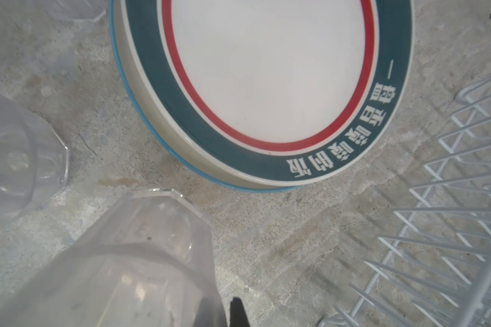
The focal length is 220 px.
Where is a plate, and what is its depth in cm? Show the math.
Location: (264, 72)
Edges: (125, 86), (403, 86)
Span in the image = 403 − 125 = 278 px
True span ≈ 19.4 cm
Depth = focal length × true span / span in the image = 220 × 19.4 / 278 = 15.4 cm
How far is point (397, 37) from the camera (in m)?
0.163
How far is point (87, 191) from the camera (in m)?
0.171
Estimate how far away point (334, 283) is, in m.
0.221
